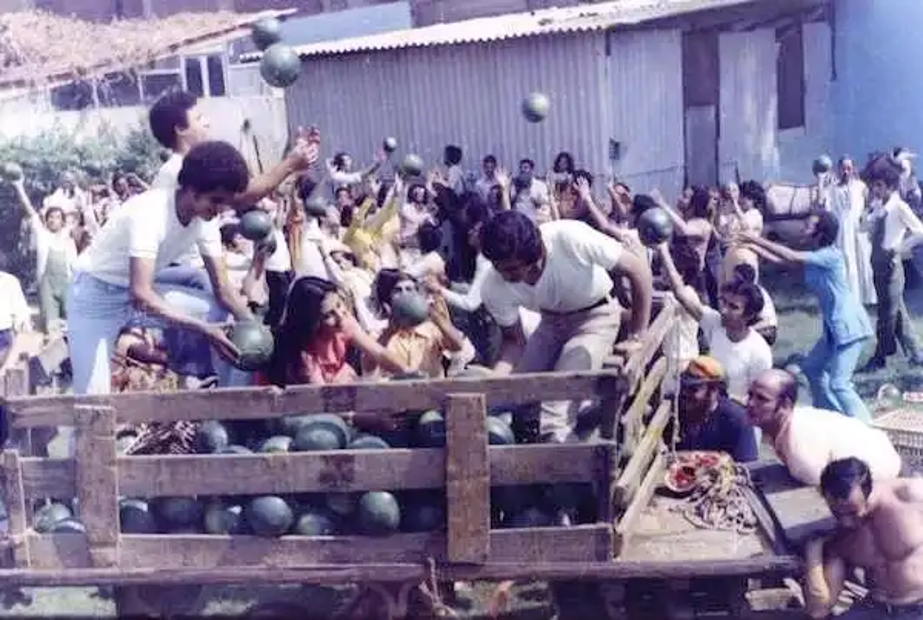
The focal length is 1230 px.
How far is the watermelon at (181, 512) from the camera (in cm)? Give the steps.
Edges: (155, 514), (202, 514)
True size ≈ 20.5 cm
Size in pixels = 202 - 155 = 47 px
Depth = focal length × true size / size in pixels = 1230 × 20.5 / 47 = 536.5 cm
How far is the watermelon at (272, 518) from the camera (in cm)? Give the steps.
Edges: (244, 515), (293, 515)
True size ≈ 20.8 cm
Size in pixels = 293 - 244 = 49 px
Depth = focal length × true size / size in pixels = 1230 × 20.8 / 49 = 522.1 cm
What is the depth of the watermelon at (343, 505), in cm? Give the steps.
Edges: (325, 503), (356, 503)
True size ≈ 13.3 cm
Size in pixels = 356 - 325 = 31 px
Depth = focal length × true size / size in pixels = 1230 × 13.3 / 31 = 527.7 cm
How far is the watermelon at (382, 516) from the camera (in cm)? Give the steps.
Edges: (357, 513), (401, 513)
True size ≈ 18.4 cm
Size in pixels = 401 - 357 = 44 px
Depth = focal length × true size / size in pixels = 1230 × 18.4 / 44 = 514.4 cm
